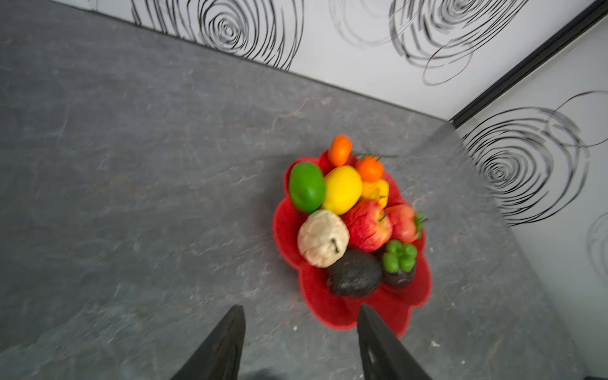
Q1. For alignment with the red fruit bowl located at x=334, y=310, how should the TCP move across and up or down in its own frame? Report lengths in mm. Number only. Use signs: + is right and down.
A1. [40, 139]

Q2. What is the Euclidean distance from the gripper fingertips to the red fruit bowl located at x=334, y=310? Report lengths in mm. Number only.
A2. 178

